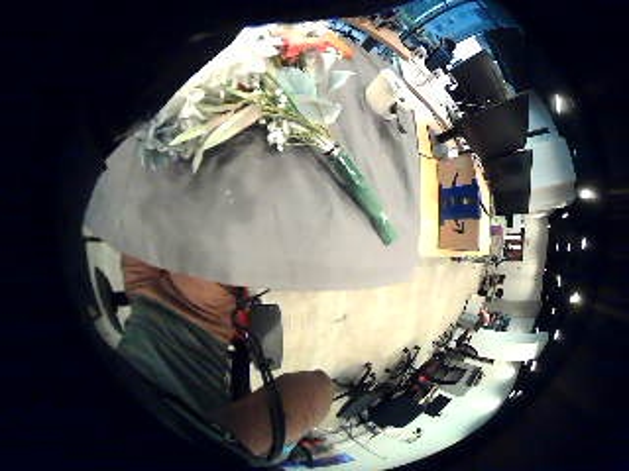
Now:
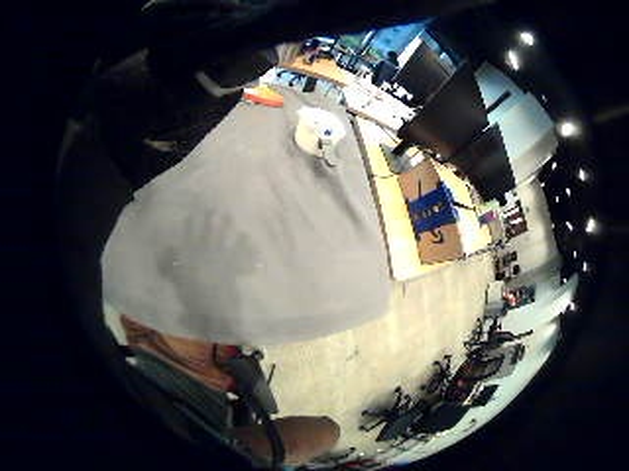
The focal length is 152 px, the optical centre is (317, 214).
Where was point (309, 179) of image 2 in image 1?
[374, 137]
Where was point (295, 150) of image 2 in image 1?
[364, 105]
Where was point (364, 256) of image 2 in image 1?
[405, 222]
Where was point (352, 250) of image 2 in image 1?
[398, 214]
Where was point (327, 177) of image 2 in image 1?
[391, 141]
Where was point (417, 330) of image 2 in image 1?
[400, 312]
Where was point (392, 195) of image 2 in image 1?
[429, 176]
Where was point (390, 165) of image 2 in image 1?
[432, 149]
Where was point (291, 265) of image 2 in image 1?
[351, 214]
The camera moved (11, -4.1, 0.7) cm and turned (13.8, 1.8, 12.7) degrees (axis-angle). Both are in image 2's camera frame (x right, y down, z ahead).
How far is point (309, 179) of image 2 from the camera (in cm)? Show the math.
Same point in image 1: (374, 137)
Lens distortion: too large to triangulate
Depth by eye ~ 36.0 cm
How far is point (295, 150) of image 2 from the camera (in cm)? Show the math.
Same point in image 1: (364, 105)
Lens distortion: too large to triangulate
Depth by eye ~ 37.8 cm
